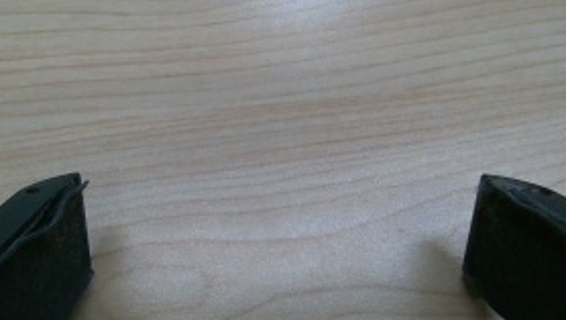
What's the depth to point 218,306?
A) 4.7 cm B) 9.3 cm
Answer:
B)
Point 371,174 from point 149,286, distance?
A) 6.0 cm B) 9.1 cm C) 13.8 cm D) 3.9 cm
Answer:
A)
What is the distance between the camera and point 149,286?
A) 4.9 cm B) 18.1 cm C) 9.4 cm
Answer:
C)
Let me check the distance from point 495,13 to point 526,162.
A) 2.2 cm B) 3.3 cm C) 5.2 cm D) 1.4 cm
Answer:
C)
